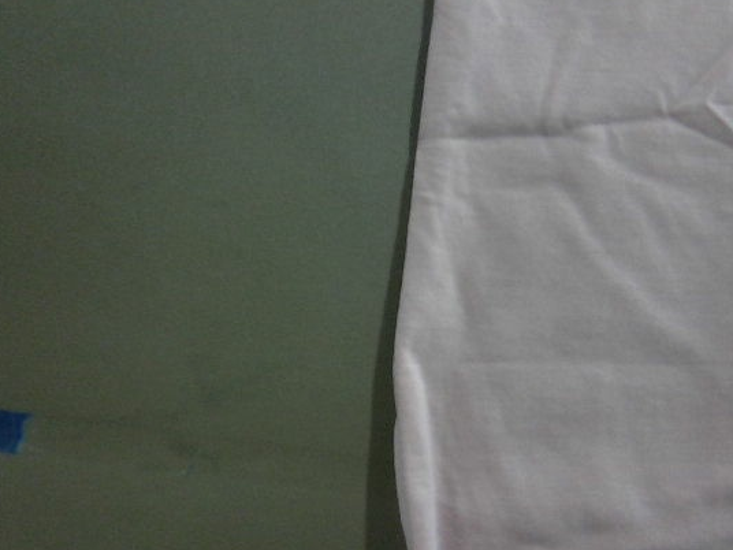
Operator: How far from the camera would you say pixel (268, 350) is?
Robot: Around 16.8 cm.
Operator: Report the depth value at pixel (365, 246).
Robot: Around 17.2 cm.
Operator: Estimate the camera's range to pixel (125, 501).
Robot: Around 16.2 cm.
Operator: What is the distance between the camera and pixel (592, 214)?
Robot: Around 17.7 cm.
